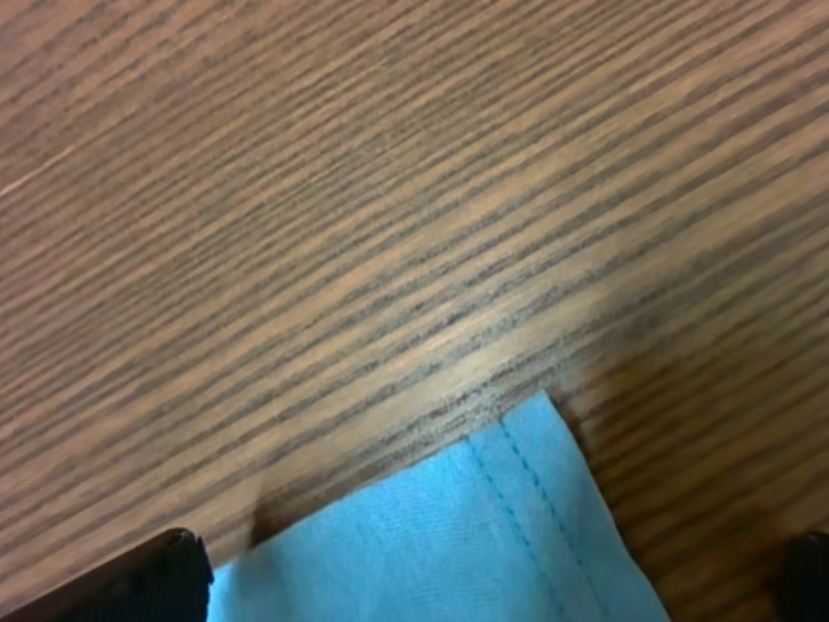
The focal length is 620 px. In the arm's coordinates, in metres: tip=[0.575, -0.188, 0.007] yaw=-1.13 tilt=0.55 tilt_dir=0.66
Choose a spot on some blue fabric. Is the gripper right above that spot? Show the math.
Blue fabric: pixel (458, 577)
Where the gripper would land: (500, 550)
Gap right in the image ≈ -0.007 m
Gap up in the image ≈ -0.006 m
Image right, in the arm's axes = (cos(yaw), sin(yaw)) = (cos(-1.13), sin(-1.13)) = (0.427, -0.904)
Image up, in the arm's axes = (-sin(yaw), cos(yaw)) = (0.904, 0.427)
Move = gap right × image right + gap up × image up = -0.007 × (0.427, -0.904) + (-0.006) × (0.904, 0.427) = (-0.008, 0.004) m
New position = tip + move = (0.575, -0.188) + (-0.008, 0.004) = (0.567, -0.184) m
Length of the move = √((-0.008)² + 0.004²) = 0.009 m
Lined up (within 0.02 m)? 0.009 < 0.02, so yes
